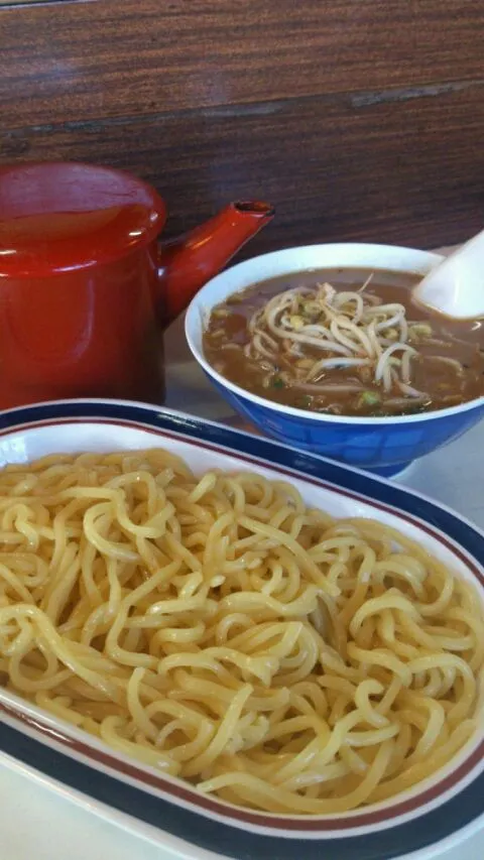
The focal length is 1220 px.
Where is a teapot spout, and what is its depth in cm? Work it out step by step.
Pixel: (205, 253)
Opposite edges: (160, 297), (264, 203)
Size in pixels = √((264 - 160)² + (297 - 203)²) = 140 px
Physical size ≈ 7.0 cm
Depth = focal length × physical size / size in pixels = 1220 × 7.0 / 140 = 61.0 cm
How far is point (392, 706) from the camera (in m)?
0.495
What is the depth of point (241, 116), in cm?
69.4
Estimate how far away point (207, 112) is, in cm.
68.2
